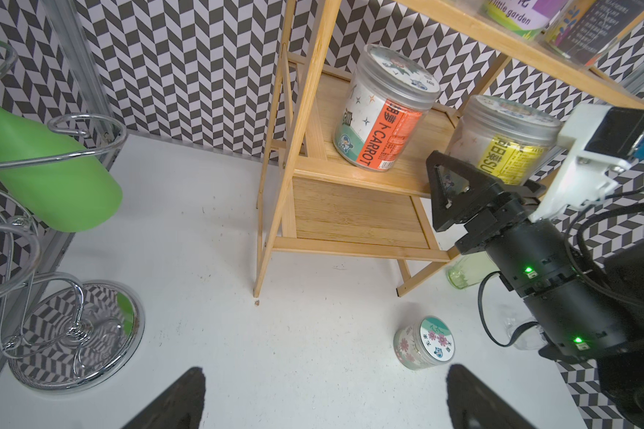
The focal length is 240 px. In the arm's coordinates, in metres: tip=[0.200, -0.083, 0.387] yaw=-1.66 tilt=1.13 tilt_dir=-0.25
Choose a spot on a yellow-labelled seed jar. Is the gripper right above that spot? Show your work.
Yellow-labelled seed jar: at (500, 148)
Going straight down, the gripper lands at: (237, 411)
Error right in the picture ≈ 0.184 m
Error up in the picture ≈ 0.188 m
Picture right, in the arm's axes = (cos(yaw), sin(yaw)) = (cos(-1.66), sin(-1.66)) = (-0.089, -0.996)
Picture up, in the arm's axes = (-sin(yaw), cos(yaw)) = (0.996, -0.089)
Move = error right × picture right + error up × picture up = 0.184 × (-0.089, -0.996) + 0.188 × (0.996, -0.089) = (0.171, -0.200) m
Target = tip + move = (0.200, -0.083) + (0.171, -0.200) = (0.371, -0.283) m
Length of the move = √(0.171² + (-0.200)²) = 0.263 m
Lined up (within 0.02 m)? 0.263 ≥ 0.02, so no
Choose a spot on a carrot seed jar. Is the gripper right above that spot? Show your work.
Carrot seed jar: at (379, 109)
Going straight down, the gripper lands at: (237, 411)
Error right in the picture ≈ 0.062 m
Error up in the picture ≈ 0.204 m
Picture right, in the arm's axes = (cos(yaw), sin(yaw)) = (cos(-1.66), sin(-1.66)) = (-0.089, -0.996)
Picture up, in the arm's axes = (-sin(yaw), cos(yaw)) = (0.996, -0.089)
Move = error right × picture right + error up × picture up = 0.062 × (-0.089, -0.996) + 0.204 × (0.996, -0.089) = (0.198, -0.080) m
Target = tip + move = (0.200, -0.083) + (0.198, -0.080) = (0.398, -0.163) m
Length of the move = √(0.198² + (-0.080)²) = 0.214 m
Lined up (within 0.02 m)? 0.214 ≥ 0.02, so no
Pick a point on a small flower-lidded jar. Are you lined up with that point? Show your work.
Small flower-lidded jar: at (424, 342)
Going straight down, the gripper lands at: (237, 411)
Error right in the picture ≈ 0.303 m
Error up in the picture ≈ 0.098 m
Picture right, in the arm's axes = (cos(yaw), sin(yaw)) = (cos(-1.66), sin(-1.66)) = (-0.089, -0.996)
Picture up, in the arm's axes = (-sin(yaw), cos(yaw)) = (0.996, -0.089)
Move = error right × picture right + error up × picture up = 0.303 × (-0.089, -0.996) + 0.098 × (0.996, -0.089) = (0.071, -0.311) m
Target = tip + move = (0.200, -0.083) + (0.071, -0.311) = (0.271, -0.394) m
Length of the move = √(0.071² + (-0.311)²) = 0.319 m
Lined up (within 0.02 m)? 0.319 ≥ 0.02, so no
